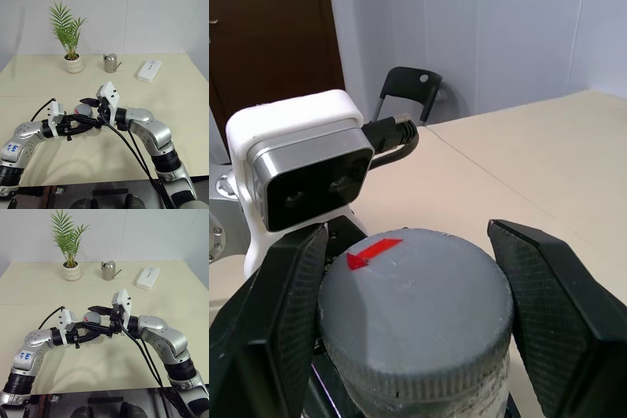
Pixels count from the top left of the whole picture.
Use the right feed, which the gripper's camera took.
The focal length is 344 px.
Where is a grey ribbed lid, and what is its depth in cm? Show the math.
Position in the image: (414, 300)
Opposite edges: (320, 315), (511, 315)
Apparent span = 511 - 320 = 191 px
True span: about 4.3 cm
Distance from the camera = focal length * true span / apparent span = 344 * 4.3 / 191 = 7.7 cm
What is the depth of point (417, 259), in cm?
8.8
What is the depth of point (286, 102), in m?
0.117
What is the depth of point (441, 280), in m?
0.082
